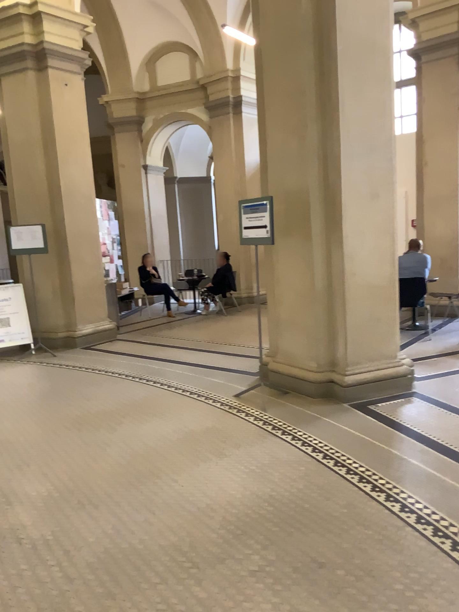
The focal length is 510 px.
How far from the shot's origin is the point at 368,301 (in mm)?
4512

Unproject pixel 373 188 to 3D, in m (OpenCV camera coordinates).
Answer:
(1.24, -1.00, 4.40)

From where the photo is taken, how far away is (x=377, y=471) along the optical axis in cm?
313

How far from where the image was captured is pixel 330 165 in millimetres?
4328

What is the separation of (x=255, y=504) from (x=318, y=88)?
132 inches

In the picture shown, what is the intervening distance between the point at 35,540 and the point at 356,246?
3229mm

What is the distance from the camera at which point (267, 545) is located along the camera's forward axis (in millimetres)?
2475

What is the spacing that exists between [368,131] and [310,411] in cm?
241

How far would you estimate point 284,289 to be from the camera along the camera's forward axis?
4.61 m

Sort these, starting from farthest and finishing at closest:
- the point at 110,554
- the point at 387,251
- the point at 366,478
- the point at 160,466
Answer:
the point at 387,251 → the point at 160,466 → the point at 366,478 → the point at 110,554

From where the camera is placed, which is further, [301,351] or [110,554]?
[301,351]

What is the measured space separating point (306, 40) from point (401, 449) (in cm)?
338

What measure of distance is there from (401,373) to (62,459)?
2963 millimetres

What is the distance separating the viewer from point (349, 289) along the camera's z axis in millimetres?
4398

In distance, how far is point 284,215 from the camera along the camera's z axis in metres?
4.50

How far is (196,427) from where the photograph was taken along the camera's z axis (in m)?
4.03

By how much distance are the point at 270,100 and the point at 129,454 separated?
327 centimetres

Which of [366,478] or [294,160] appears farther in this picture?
[294,160]

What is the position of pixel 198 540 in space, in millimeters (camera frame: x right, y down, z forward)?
(-161, 1185, 2547)

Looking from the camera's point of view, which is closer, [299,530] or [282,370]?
[299,530]

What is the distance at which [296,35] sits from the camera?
4367mm

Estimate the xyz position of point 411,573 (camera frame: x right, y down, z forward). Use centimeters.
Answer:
(79, 118, 222)

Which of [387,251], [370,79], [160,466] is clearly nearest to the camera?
[160,466]
